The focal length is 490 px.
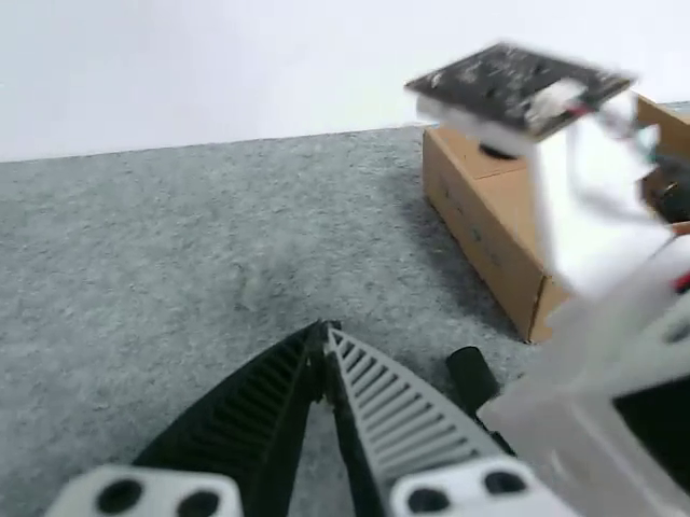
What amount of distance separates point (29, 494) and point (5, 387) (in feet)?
0.238

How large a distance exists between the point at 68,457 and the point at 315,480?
0.383 feet

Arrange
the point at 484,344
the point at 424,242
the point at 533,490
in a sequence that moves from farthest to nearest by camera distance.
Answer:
the point at 424,242, the point at 484,344, the point at 533,490

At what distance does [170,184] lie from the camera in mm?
406

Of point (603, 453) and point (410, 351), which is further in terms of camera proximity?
point (410, 351)

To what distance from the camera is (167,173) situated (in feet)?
1.376

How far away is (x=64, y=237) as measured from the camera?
1.189 feet

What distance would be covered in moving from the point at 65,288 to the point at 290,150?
0.210 meters

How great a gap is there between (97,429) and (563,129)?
23.8 cm

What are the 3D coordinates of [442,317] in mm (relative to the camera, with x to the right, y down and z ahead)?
(53, 32, 267)

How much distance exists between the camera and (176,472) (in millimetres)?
75

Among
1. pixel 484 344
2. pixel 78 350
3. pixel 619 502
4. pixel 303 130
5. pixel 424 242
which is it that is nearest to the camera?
pixel 619 502

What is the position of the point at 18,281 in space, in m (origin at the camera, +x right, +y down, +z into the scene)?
(-0.219, 0.016, 0.327)

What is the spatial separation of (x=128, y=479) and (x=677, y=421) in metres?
0.089

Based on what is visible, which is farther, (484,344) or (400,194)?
(400,194)

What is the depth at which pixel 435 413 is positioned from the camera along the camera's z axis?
96 mm

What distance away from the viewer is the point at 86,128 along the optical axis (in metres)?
0.453

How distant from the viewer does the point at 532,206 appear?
0.329 metres

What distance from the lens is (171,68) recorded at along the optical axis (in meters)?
0.418

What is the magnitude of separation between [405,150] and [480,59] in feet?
0.962

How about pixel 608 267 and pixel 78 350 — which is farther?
pixel 78 350

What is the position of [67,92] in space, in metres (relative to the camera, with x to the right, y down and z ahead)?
(-0.246, -0.147, 0.431)

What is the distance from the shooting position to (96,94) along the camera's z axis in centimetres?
43.3
